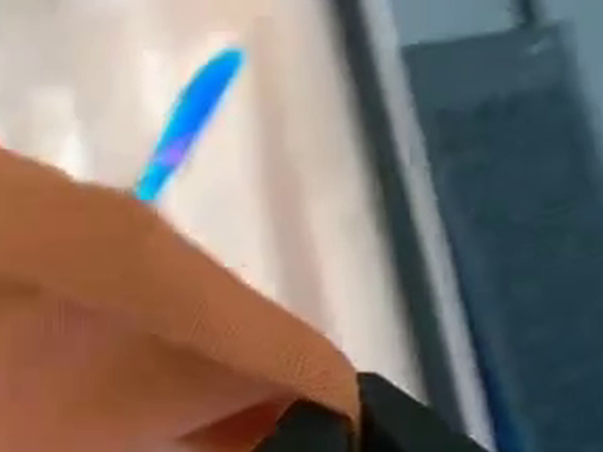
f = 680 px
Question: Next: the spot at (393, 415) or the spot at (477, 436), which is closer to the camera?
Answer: the spot at (393, 415)

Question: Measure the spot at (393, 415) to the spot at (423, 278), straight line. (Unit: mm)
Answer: 371 mm

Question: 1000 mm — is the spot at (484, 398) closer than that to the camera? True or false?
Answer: true

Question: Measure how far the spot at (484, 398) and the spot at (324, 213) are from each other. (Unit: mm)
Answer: 303 mm

